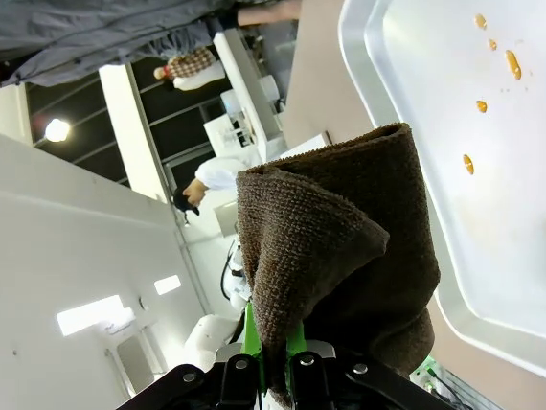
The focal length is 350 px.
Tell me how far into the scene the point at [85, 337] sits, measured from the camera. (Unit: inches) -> About 90.9 in
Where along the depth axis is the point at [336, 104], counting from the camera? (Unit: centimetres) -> About 54.5 cm
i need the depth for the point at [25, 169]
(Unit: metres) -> About 2.354 m
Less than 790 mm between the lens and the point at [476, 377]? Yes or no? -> Yes
